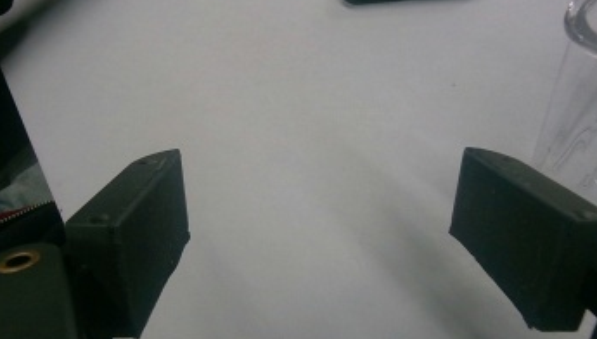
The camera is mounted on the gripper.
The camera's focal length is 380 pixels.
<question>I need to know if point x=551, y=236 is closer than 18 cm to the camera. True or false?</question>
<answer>true</answer>
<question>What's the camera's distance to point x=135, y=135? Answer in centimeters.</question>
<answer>That's 22.7 cm.</answer>
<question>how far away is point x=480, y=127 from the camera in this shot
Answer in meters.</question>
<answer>It's 0.152 m away.</answer>
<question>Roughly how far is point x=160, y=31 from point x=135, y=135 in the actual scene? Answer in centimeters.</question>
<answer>~9.0 cm</answer>
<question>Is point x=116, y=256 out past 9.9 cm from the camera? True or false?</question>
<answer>false</answer>
